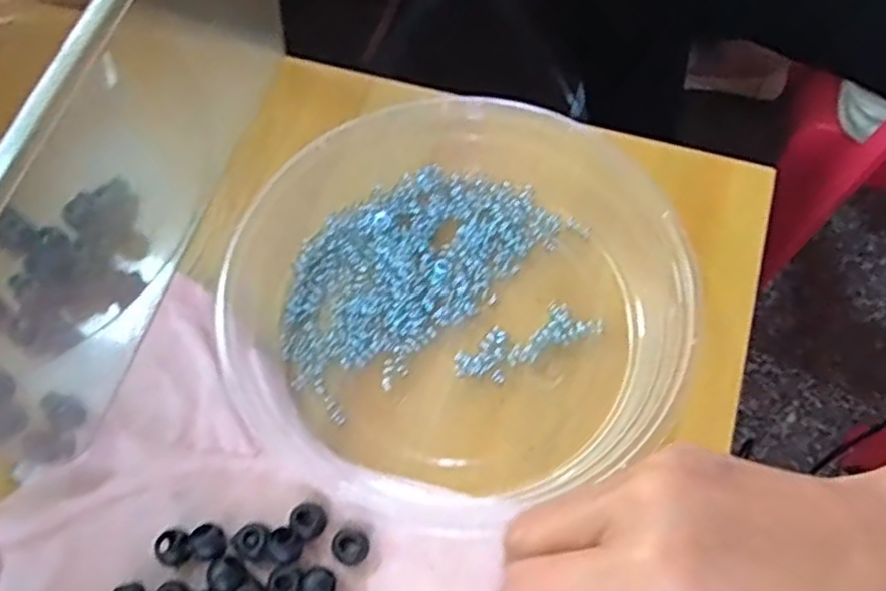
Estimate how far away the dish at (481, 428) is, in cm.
32.1
